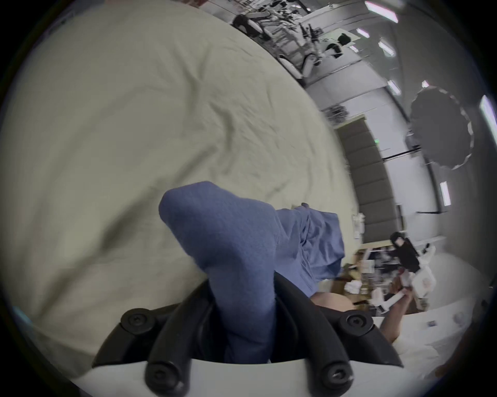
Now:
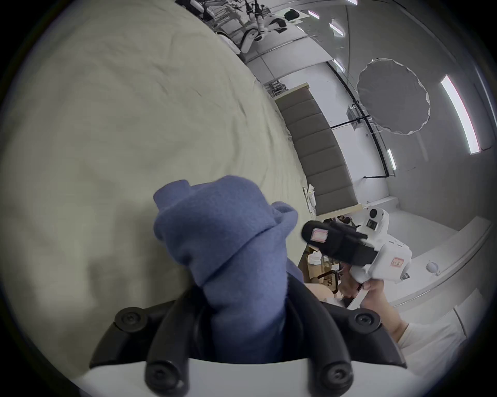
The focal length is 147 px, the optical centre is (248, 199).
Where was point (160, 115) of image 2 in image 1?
[278, 160]
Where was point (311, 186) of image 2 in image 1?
[361, 214]
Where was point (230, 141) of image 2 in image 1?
[307, 175]
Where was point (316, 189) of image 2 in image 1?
[367, 218]
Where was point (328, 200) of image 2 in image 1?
[376, 230]
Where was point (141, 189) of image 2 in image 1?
[276, 197]
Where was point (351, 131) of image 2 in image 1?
[406, 162]
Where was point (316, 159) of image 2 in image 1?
[369, 190]
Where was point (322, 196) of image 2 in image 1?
[371, 225]
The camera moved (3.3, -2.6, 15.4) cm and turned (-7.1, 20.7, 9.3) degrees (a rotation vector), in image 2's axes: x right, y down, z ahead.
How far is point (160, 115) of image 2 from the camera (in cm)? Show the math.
Same point in image 1: (278, 160)
Lens distortion: too large to triangulate
Depth by eye: about 11.6 cm
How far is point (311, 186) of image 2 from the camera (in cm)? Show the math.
Same point in image 1: (361, 214)
Lens distortion: too large to triangulate
Depth by eye: about 103.5 cm
